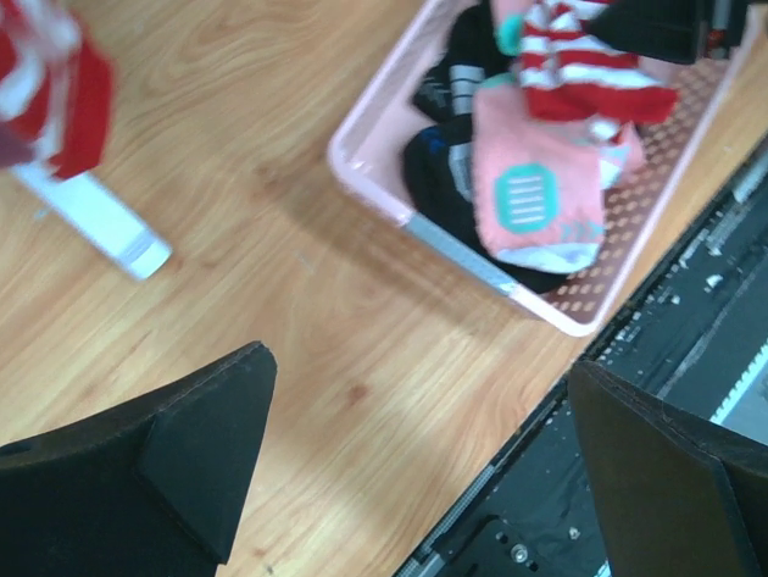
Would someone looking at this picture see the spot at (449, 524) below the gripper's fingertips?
Yes.
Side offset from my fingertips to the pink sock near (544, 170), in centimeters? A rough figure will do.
Right 9 centimeters.
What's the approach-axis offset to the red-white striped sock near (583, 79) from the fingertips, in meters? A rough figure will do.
0.25 meters.
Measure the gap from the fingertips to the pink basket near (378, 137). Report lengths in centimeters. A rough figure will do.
29 centimeters.
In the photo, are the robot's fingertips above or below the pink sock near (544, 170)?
Below.
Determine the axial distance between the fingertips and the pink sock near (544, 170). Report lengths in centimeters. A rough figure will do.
23 centimeters.
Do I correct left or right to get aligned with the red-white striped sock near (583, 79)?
Right.
